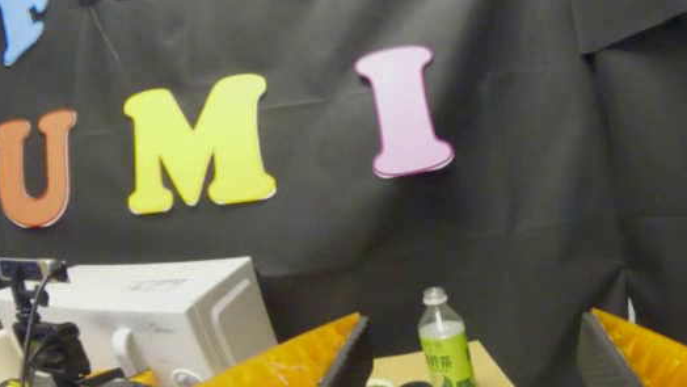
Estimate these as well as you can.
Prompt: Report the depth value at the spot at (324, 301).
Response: The camera is 0.847 m from the spot at (324, 301).

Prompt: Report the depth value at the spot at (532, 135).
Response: The camera is 0.830 m from the spot at (532, 135).

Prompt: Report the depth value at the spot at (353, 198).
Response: The camera is 0.837 m from the spot at (353, 198).

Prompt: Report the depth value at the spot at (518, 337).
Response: The camera is 0.848 m from the spot at (518, 337).

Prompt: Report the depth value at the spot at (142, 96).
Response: The camera is 0.872 m from the spot at (142, 96).

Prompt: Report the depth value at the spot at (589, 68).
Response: The camera is 0.794 m from the spot at (589, 68).

